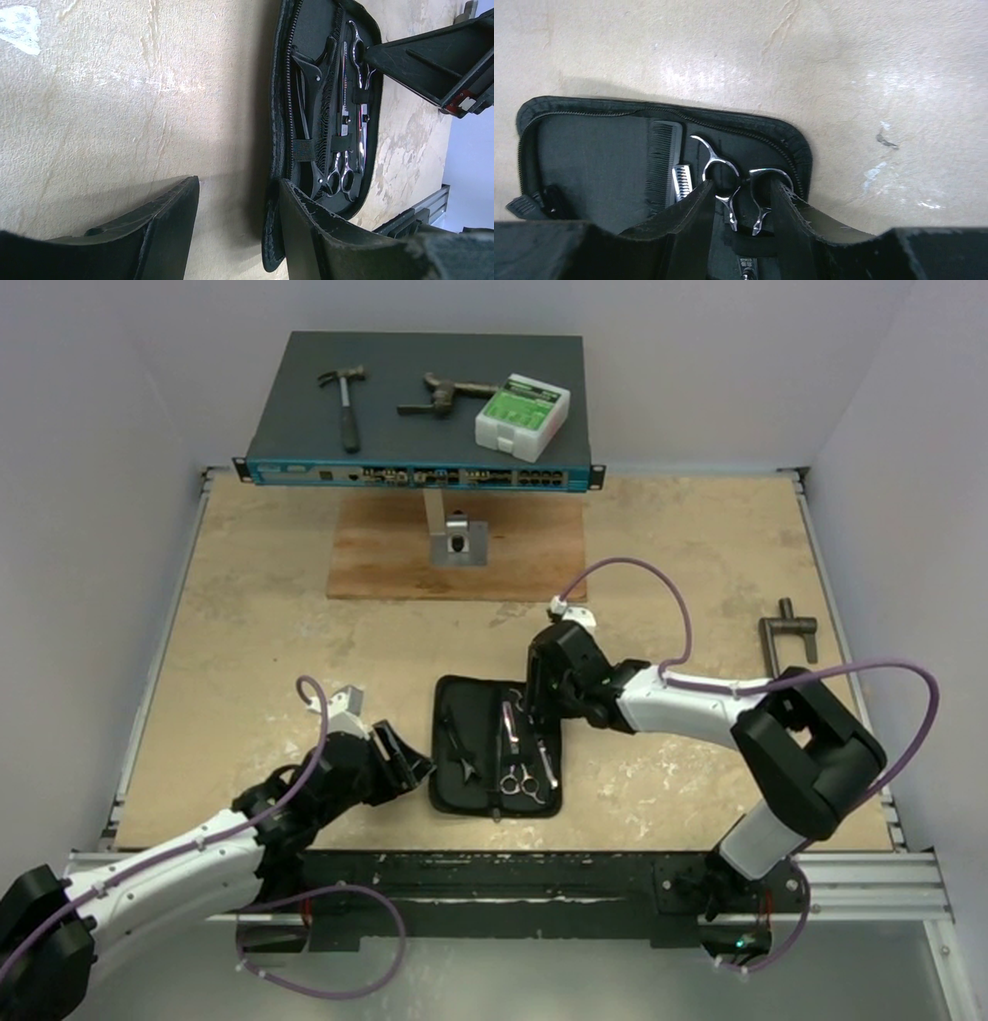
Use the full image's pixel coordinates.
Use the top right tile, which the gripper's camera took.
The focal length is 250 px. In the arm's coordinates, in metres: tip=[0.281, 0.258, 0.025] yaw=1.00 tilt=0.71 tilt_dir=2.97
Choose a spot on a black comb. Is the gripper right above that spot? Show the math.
Black comb: pixel (659, 158)
Going straight down, the gripper lands at: (745, 185)
Error right in the image ≈ -0.057 m
Error up in the image ≈ 0.013 m
Image right, in the arm's axes = (cos(yaw), sin(yaw)) = (cos(1.00), sin(1.00)) = (0.540, 0.841)
Image up, in the arm's axes = (-sin(yaw), cos(yaw)) = (-0.841, 0.540)
Move = error right × image right + error up × image up = -0.057 × (0.540, 0.841) + 0.013 × (-0.841, 0.540) = (-0.042, -0.041) m
Goal = tip + move = (0.281, 0.258) + (-0.042, -0.041) = (0.239, 0.217) m
Length of the move = √((-0.042)² + (-0.041)²) = 0.059 m
Lined up (within 0.02 m)? 0.059 ≥ 0.02, so no
